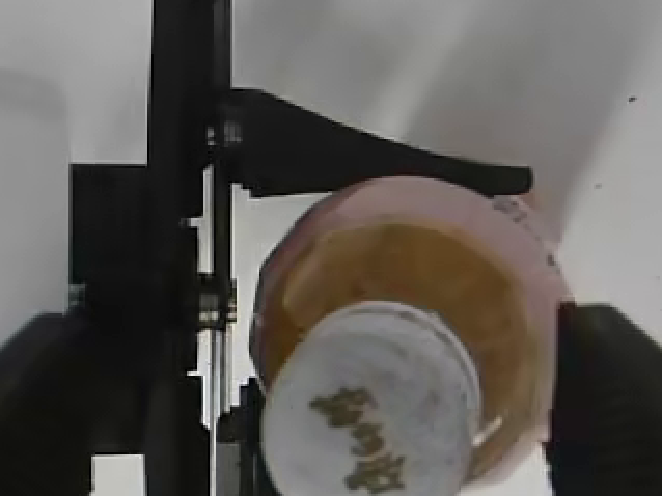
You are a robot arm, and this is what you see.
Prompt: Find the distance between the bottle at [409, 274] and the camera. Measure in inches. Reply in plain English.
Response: I'd estimate 5.8 inches.

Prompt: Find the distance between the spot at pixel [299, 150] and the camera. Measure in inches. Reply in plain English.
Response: I'd estimate 7.3 inches.

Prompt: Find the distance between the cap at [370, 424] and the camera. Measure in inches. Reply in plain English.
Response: I'd estimate 4.5 inches.

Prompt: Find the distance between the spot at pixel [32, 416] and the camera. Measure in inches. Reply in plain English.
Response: I'd estimate 3.9 inches.

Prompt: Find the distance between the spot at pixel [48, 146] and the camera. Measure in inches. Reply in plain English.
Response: I'd estimate 5.0 inches.

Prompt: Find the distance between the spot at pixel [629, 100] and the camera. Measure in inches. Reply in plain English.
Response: I'd estimate 12.3 inches.

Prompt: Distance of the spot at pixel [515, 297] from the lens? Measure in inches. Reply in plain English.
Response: Close to 5.9 inches.

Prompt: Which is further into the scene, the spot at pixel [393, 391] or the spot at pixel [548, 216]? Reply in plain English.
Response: The spot at pixel [548, 216], I'd say.

